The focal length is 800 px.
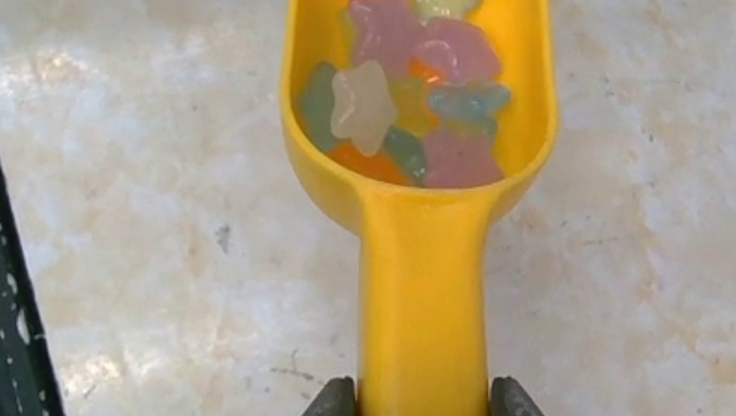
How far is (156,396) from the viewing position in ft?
1.079

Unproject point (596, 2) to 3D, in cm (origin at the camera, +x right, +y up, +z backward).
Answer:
(10.9, 9.7, -38.1)

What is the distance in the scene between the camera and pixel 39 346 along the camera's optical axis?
0.332 metres

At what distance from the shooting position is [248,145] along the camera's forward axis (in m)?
0.356

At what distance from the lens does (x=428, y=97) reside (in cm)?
18.8

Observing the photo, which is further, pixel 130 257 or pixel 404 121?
pixel 130 257

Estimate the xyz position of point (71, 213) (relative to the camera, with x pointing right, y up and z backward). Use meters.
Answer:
(-0.121, -0.003, -0.345)

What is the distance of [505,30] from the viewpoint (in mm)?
198

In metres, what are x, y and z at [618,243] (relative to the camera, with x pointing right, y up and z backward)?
(0.114, -0.016, -0.355)

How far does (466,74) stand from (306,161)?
0.052 meters

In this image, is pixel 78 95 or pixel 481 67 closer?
pixel 481 67

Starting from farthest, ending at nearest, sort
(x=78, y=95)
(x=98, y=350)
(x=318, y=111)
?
(x=78, y=95)
(x=98, y=350)
(x=318, y=111)

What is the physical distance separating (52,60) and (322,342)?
165mm

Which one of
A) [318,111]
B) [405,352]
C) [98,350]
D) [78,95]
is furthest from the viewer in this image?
[78,95]

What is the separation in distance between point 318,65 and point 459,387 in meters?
0.086

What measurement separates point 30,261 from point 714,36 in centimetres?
32.5

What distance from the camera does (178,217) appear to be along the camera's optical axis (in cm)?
34.7

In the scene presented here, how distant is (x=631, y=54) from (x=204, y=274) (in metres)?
0.220

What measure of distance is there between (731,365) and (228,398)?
0.223 meters

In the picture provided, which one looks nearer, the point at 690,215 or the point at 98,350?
the point at 98,350

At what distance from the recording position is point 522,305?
34.6cm

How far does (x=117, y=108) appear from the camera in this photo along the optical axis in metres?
0.356

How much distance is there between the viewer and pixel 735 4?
1.265ft
